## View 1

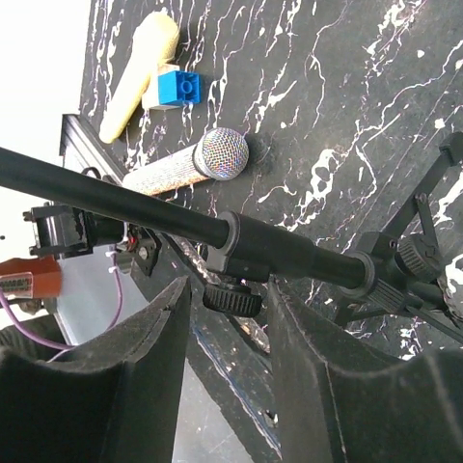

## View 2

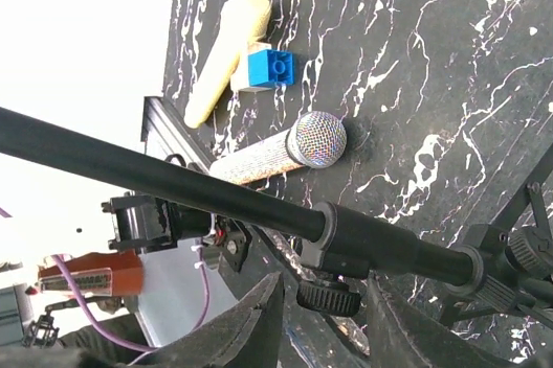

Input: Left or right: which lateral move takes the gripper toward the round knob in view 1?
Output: right
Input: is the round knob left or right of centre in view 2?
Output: right
